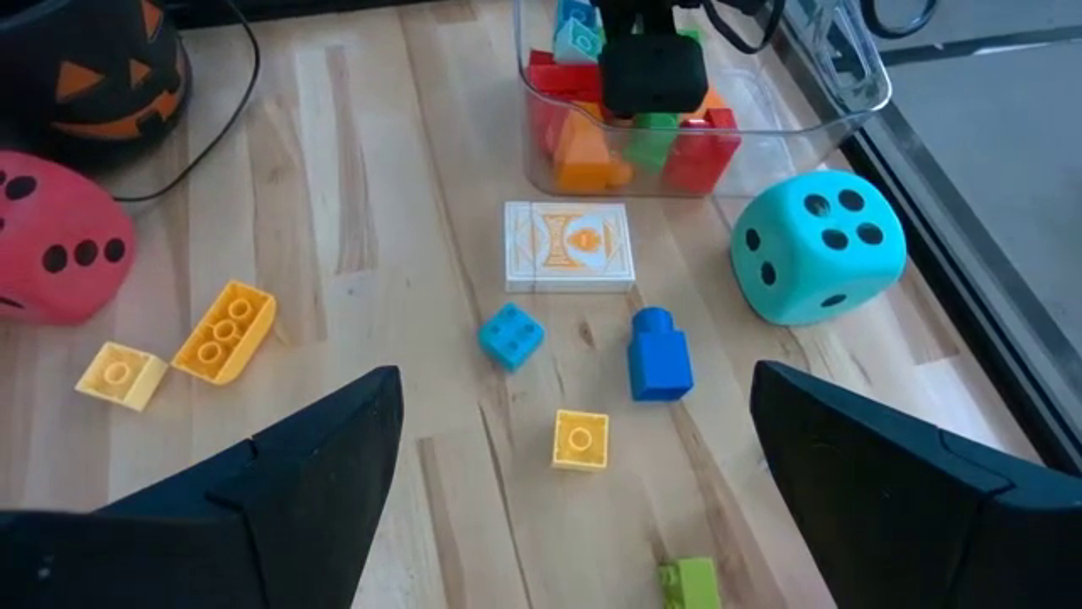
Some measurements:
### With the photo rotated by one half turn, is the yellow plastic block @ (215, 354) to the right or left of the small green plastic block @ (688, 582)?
right

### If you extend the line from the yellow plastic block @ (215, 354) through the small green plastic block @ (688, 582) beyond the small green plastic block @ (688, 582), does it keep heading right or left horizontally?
right

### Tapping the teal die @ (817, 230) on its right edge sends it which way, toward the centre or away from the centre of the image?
toward the centre

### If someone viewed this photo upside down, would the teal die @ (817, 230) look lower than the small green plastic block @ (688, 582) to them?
yes

